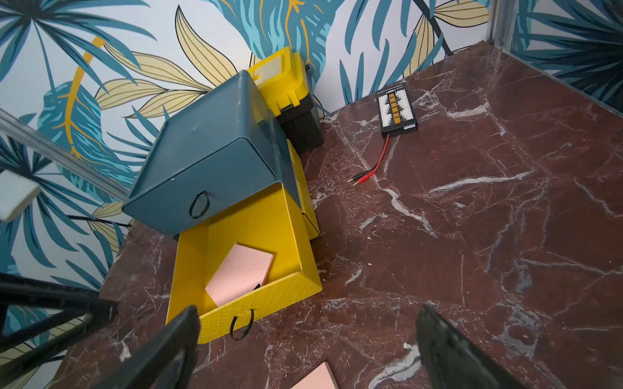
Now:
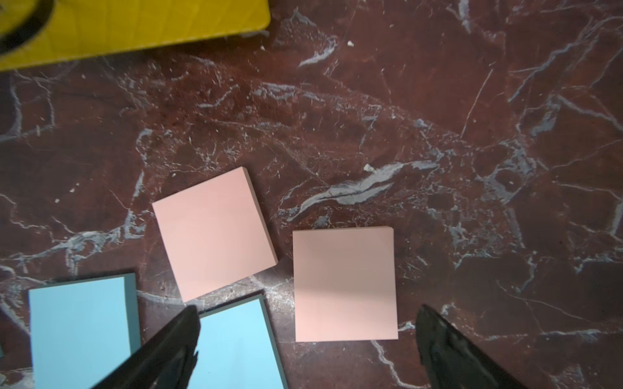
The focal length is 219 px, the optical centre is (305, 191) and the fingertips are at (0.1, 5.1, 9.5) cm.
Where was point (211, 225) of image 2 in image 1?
out of view
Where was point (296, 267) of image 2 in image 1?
out of view
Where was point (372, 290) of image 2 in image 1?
out of view
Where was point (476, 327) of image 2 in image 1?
out of view
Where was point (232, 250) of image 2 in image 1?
out of view
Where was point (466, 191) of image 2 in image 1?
[491, 352]
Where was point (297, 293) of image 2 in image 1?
out of view
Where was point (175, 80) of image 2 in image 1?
[282, 310]
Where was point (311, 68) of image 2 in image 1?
[352, 284]
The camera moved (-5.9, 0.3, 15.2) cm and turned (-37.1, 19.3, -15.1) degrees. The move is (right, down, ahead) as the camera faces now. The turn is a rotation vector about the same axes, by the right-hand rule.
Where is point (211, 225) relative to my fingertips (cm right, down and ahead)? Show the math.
In image 1: out of view, so can't triangulate
Depth by eye ≈ 17.4 cm
Right of the camera ≈ -7.5 cm
Down from the camera ≈ 2.5 cm
Offset = (right, down, depth) - fingertips = (-7.5, 2.5, 17.4) - (0.1, 5.1, 9.5) = (-7.6, -2.6, 7.9) cm
Between the fingers? no
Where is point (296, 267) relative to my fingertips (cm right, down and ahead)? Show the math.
In image 1: out of view, so can't triangulate
Depth by eye ≈ 16.9 cm
Right of the camera ≈ -0.7 cm
Down from the camera ≈ 5.5 cm
Offset = (right, down, depth) - fingertips = (-0.7, 5.5, 16.9) - (0.1, 5.1, 9.5) = (-0.8, 0.4, 7.4) cm
Between the fingers? no
